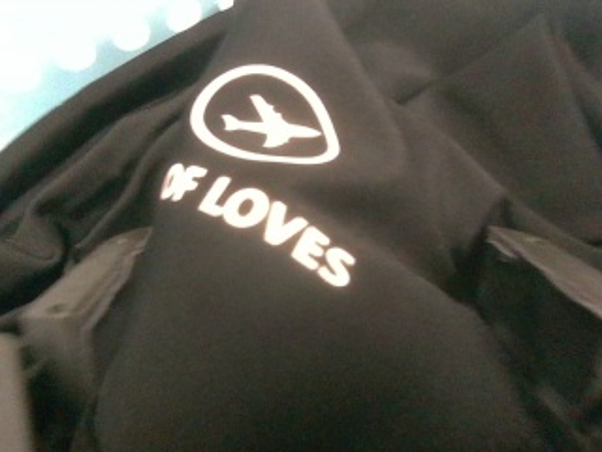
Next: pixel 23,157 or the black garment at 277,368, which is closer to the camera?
The black garment at 277,368.
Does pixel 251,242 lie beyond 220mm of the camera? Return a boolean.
False
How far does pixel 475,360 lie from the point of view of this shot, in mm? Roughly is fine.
86mm.
